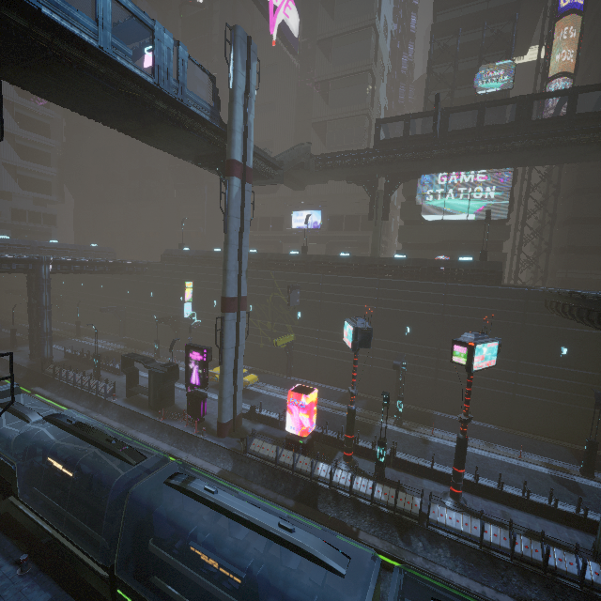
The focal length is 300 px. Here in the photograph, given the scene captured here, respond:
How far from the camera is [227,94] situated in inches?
2238

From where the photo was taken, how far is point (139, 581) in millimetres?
10297

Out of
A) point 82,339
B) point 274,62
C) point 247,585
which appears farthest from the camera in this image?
point 274,62

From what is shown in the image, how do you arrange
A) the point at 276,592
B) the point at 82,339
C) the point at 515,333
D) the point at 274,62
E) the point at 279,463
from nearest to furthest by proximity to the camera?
the point at 276,592
the point at 279,463
the point at 515,333
the point at 82,339
the point at 274,62

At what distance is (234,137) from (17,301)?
71.9 meters

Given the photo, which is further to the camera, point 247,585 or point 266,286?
point 266,286

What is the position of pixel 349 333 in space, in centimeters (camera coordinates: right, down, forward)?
(298, 202, 1817)

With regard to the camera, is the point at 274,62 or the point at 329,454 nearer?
the point at 329,454

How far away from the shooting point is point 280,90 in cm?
4962

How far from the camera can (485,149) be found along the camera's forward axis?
2577cm

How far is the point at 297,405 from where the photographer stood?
27531 mm

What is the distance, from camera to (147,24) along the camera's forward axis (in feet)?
48.5

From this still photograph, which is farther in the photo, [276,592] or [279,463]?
[279,463]

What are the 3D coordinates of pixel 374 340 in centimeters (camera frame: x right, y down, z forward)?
(741, 401, 3020)

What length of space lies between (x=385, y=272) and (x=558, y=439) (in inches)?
767

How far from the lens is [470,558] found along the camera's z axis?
13.9 m

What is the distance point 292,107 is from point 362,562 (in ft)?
184

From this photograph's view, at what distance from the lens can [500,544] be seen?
45.6ft

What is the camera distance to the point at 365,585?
43.0 ft

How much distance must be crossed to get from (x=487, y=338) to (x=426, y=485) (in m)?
9.59

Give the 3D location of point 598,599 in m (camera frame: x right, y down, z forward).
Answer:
(12.03, 12.07, 12.12)

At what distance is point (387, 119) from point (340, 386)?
1067 inches

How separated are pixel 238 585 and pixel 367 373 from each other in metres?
24.2
